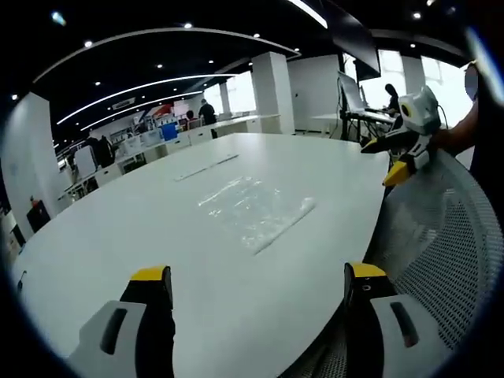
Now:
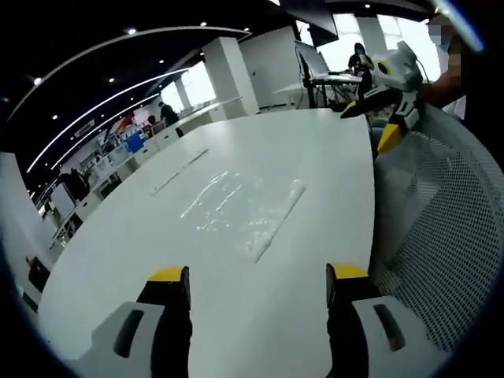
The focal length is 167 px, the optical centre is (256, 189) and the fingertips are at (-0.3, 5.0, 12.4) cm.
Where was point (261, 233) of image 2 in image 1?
[266, 234]
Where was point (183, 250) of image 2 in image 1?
[189, 235]
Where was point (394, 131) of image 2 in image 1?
[402, 168]
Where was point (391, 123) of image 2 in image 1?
[401, 160]
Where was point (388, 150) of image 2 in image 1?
[395, 184]
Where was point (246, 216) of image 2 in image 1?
[256, 218]
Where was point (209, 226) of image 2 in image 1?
[220, 220]
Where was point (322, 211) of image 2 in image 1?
[324, 228]
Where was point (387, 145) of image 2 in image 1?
[393, 179]
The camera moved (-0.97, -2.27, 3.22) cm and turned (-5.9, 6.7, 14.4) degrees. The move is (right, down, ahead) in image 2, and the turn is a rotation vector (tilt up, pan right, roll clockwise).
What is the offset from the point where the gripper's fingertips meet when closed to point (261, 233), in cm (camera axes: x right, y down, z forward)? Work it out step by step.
Match in image 1: (266, 234)
Lens distortion: small
Without the rotation = (266, 234) rotated by (5.9, -6.7, -14.4) degrees = (255, 215)
Disparity in y = 215 − 233 = -18 px
Pixels from centre = 215 − 189 = 26 px
Depth = (focal length × move down − pixels from centre × move ahead) / disparity = (167 × (-2.27) − 26 × 3.22) / (-18) = (-379.09 − 83.72) / (-18) = -462.81 / (-18) = 25.7 cm
Right of the camera ≈ 0.9 cm
Down from the camera ≈ 7.0 cm
Offset = (right, down, depth) − fingertips = (0.9, 7.0, 25.7) − (-0.3, 5.0, 12.4) = (1.2, 2.0, 13.3) cm
Is that point where the fingertips would close? no
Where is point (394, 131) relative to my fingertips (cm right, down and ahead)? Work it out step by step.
Match in image 1: (402, 168)
Lens distortion: large, but it has little effect on this depth
Without the rotation = (402, 168) rotated by (5.9, -6.7, -14.4) degrees = (363, 121)
Disparity in x = 363 − 394 = -31 px
Pixels from centre = 363 − 256 = 107 px
Depth = (focal length × move right − pixels from centre × move ahead) / disparity = (167 × (-0.97) − 107 × 3.22) / (-31) = (-161.99 − 344.54) / (-31) = -506.53 / (-31) = 16.3 cm
Right of the camera ≈ 19.3 cm
Down from the camera ≈ -8.2 cm
Offset = (right, down, depth) − fingertips = (19.3, -8.2, 16.3) − (-0.3, 5.0, 12.4) = (19.6, -13.2, 3.9) cm
Is that point where the fingertips would close? no
